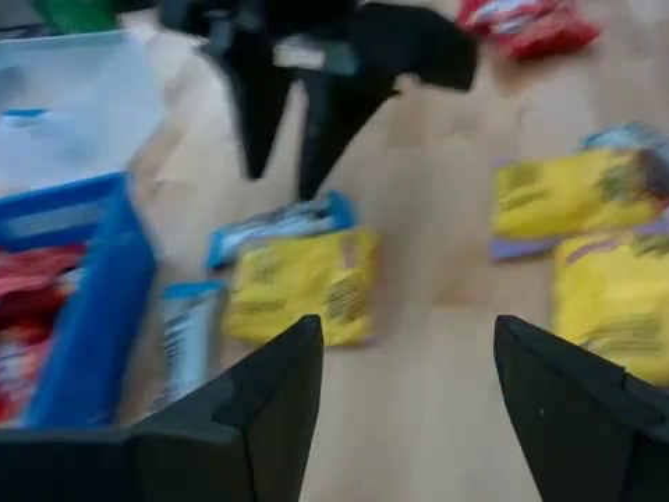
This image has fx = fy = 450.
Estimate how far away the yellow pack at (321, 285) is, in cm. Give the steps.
Actual size ~ 7.0 cm
Endpoints: (235, 282), (370, 288)
Apparent size = sqrt((370 - 235)**2 + (288 - 282)**2) = 135 px
Distance from the camera = focal length * actual size / apparent size = 450 * 7.0 / 135 = 23.3 cm
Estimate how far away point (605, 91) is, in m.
0.298
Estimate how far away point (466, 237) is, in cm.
24.7
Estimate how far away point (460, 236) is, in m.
0.249
